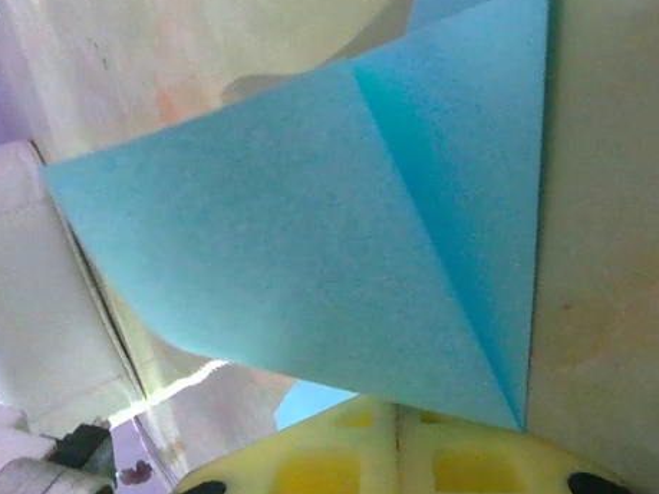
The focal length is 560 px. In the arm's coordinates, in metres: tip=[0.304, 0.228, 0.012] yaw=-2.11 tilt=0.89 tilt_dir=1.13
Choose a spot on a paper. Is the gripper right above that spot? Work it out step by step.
Paper: at (330, 231)
Going straight down, the gripper lands at: (416, 403)
Offset right in the picture: about -0.003 m
Offset up in the picture: about 0.039 m
Picture right, in the arm's axes = (cos(yaw), sin(yaw)) = (cos(-2.11), sin(-2.11)) = (-0.513, -0.858)
Picture up, in the arm's axes = (-sin(yaw), cos(yaw)) = (0.858, -0.513)
Move = offset right * picture right + offset up * picture up = -0.003 * (-0.513, -0.858) + 0.039 * (0.858, -0.513) = (0.035, -0.017) m
Target = tip + move = (0.304, 0.228) + (0.035, -0.017) = (0.339, 0.211) m
Length of the move = sqrt(0.035^2 + (-0.017)^2) = 0.039 m
Lined up (within 0.02 m)? 0.039 >= 0.02, so no
